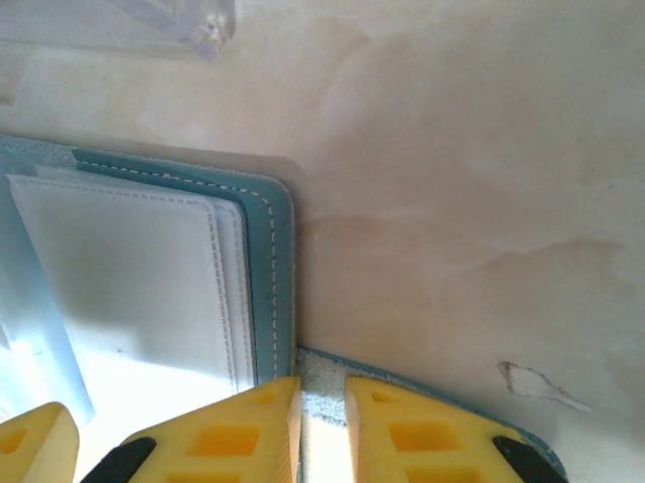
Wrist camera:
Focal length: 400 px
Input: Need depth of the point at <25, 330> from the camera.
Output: 11.9 cm from the camera.
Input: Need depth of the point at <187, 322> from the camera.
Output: 9.5 cm from the camera.
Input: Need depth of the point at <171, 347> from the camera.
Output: 10.0 cm from the camera.
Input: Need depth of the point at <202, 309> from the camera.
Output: 9.2 cm from the camera.
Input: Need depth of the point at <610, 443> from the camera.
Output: 7.2 cm from the camera.
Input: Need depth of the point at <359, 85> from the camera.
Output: 6.4 cm from the camera.
